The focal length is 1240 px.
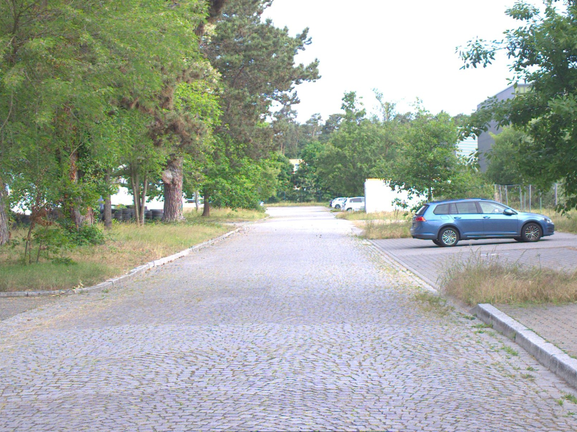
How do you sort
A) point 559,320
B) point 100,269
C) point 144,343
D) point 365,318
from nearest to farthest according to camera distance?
1. point 144,343
2. point 559,320
3. point 365,318
4. point 100,269

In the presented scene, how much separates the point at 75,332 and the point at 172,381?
14.2 feet

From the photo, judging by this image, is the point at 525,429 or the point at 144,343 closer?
the point at 525,429

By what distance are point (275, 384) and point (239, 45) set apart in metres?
46.2

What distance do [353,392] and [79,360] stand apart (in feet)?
11.2

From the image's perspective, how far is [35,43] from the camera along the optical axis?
20.0 metres

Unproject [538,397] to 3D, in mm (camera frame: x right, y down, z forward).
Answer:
(1961, 1418, 9682)

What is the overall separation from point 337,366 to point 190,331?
322 cm

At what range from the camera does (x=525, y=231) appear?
3874 cm

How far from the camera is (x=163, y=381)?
10494mm

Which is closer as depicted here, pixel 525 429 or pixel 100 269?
pixel 525 429

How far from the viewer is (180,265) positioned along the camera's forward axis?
29543mm

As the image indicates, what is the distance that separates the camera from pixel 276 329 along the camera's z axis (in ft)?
46.6

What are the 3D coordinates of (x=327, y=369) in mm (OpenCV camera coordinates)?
(351, 1386, 11182)

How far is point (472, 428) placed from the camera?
27.6 ft

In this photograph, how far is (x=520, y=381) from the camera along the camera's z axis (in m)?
10.6

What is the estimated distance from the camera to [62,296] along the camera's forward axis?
2130 centimetres

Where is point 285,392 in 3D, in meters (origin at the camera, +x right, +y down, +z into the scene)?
(-0.03, 1.39, 9.73)

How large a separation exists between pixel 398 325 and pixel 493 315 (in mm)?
1492

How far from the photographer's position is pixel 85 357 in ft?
39.9

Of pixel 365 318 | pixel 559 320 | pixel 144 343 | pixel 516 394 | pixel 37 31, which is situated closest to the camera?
pixel 516 394

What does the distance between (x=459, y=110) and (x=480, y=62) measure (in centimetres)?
3110

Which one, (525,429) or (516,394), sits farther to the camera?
(516,394)
